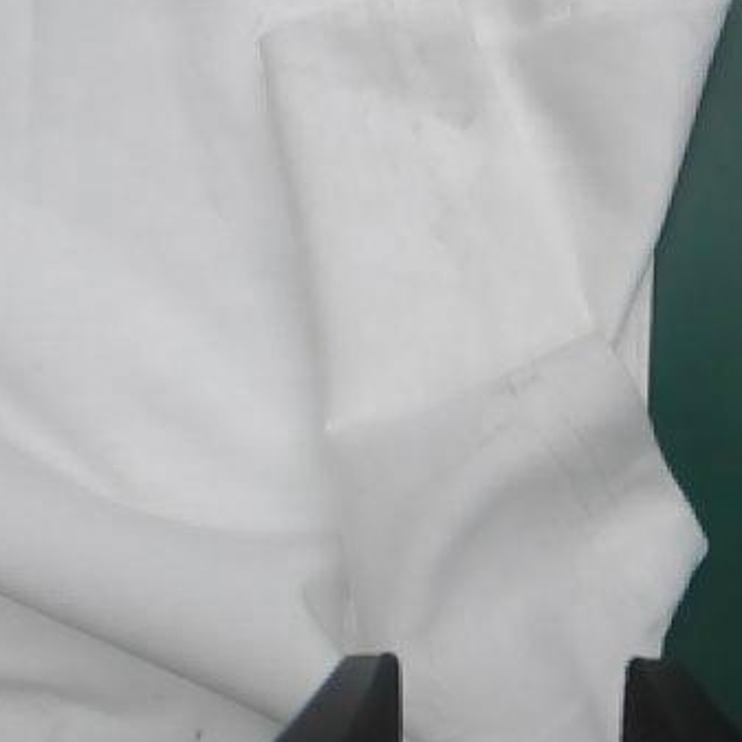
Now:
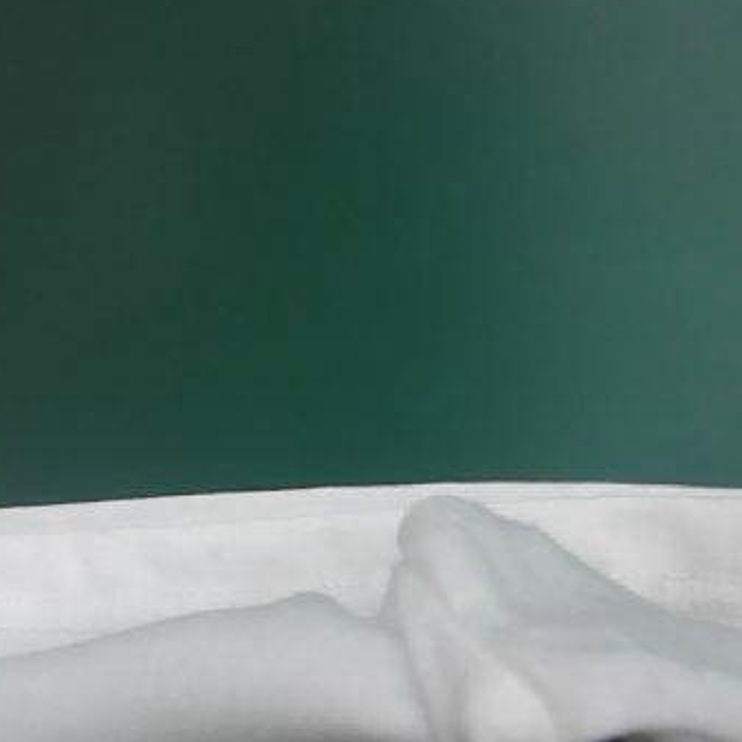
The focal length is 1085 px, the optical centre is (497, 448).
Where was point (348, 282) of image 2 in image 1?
out of view
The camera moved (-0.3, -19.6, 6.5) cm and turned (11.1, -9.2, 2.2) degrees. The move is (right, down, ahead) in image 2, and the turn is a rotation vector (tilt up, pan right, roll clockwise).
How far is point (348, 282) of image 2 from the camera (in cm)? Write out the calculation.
Same point in image 1: out of view, so can't triangulate
Estimated depth ~ 22.7 cm
